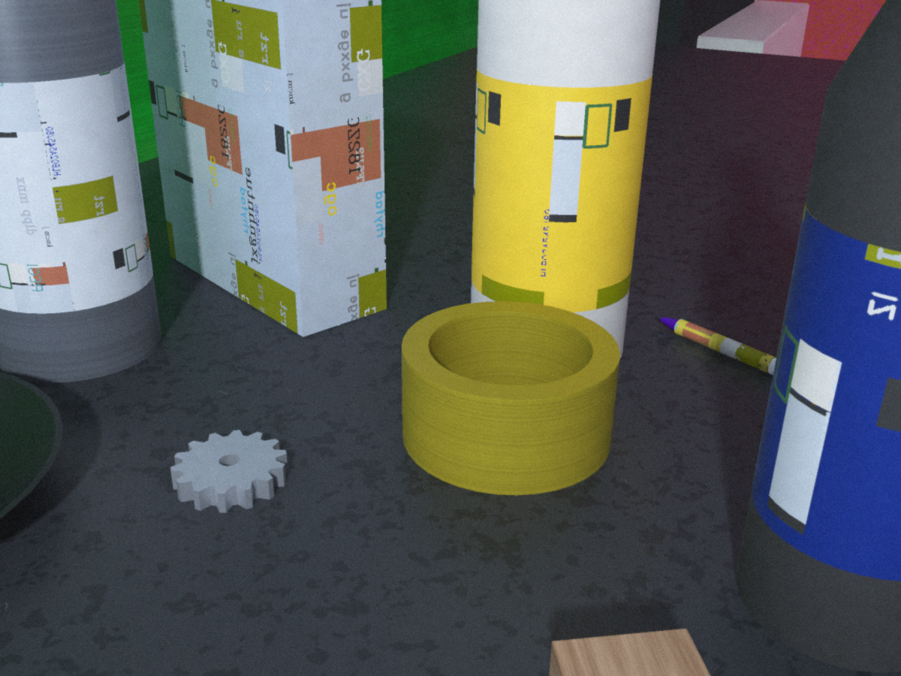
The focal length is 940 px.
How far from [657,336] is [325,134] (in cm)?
22.4

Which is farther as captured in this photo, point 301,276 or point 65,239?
point 301,276

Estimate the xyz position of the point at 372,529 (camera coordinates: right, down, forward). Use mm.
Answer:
(-32, 79, 389)

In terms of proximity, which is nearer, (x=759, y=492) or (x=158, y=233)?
(x=759, y=492)

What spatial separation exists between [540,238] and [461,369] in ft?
0.251

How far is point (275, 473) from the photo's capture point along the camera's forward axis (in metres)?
0.411

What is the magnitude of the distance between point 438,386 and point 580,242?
0.120 meters

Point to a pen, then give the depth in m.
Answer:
(721, 344), 0.531 m

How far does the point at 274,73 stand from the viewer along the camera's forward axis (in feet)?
1.605

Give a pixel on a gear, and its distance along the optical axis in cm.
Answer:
(229, 471), 40.7 cm

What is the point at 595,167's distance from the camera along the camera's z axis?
45.5cm

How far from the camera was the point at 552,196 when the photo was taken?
1.510 ft

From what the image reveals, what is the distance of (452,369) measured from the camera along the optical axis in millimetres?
471

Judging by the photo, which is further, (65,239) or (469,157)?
(469,157)

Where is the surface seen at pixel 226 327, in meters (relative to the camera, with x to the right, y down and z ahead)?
(-0.133, -0.006, 0.559)

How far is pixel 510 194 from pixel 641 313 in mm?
156

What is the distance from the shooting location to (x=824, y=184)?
0.922 feet

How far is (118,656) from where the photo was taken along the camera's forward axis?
0.324 metres

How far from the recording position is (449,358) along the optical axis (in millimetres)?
467
